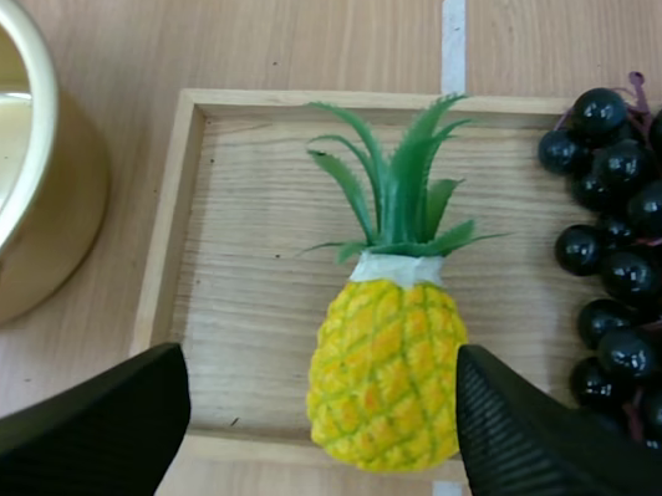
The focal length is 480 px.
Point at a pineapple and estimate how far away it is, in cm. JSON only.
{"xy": [392, 332], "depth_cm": 15.0}
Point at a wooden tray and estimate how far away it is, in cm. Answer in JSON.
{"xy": [245, 202], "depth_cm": 22.6}
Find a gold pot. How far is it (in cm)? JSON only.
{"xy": [41, 179], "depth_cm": 17.0}
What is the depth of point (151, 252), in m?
0.21
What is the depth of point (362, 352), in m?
0.15
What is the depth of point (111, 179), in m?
0.24
